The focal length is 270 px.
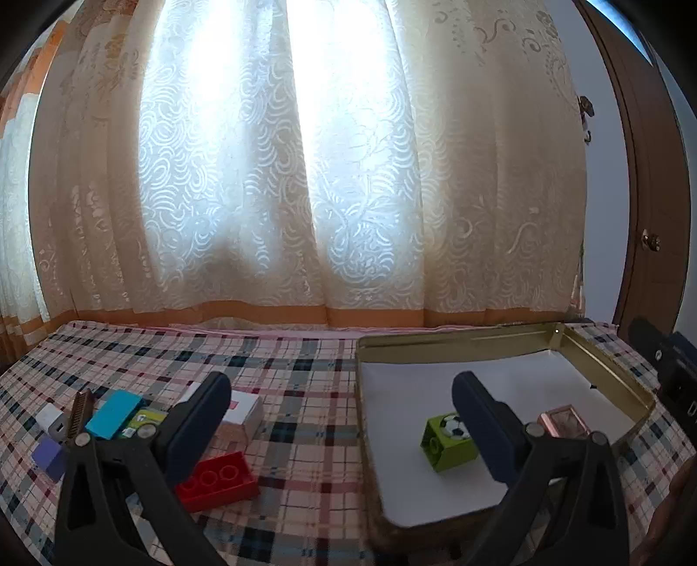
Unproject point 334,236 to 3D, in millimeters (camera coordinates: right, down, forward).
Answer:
(-8, -81, 342)

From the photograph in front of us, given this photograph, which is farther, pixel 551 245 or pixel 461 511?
pixel 551 245

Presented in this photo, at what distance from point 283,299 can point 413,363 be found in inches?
7.89

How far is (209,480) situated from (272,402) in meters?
0.115

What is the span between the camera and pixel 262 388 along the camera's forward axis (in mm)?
266

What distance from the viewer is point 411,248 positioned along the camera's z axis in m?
0.337

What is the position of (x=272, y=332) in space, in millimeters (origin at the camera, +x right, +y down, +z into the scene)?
(-97, 50, 372)

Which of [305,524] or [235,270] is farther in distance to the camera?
[235,270]

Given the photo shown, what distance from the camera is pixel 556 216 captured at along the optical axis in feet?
1.001

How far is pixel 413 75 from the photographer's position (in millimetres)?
258

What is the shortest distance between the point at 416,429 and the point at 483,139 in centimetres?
35.9

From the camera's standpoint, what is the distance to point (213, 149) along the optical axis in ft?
1.058

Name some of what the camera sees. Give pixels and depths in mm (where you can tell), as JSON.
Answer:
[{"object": "football", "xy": [446, 440], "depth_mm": 152}, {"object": "white box", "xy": [241, 407], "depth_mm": 201}, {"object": "red studded brick", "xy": [218, 478], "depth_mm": 136}, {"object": "shallow gold metal tray", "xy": [597, 368]}]

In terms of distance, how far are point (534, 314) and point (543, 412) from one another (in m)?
0.276

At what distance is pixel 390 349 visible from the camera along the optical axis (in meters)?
0.276

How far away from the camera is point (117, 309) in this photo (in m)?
0.387

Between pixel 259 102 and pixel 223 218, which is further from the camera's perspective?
pixel 223 218

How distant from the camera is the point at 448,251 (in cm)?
34.8
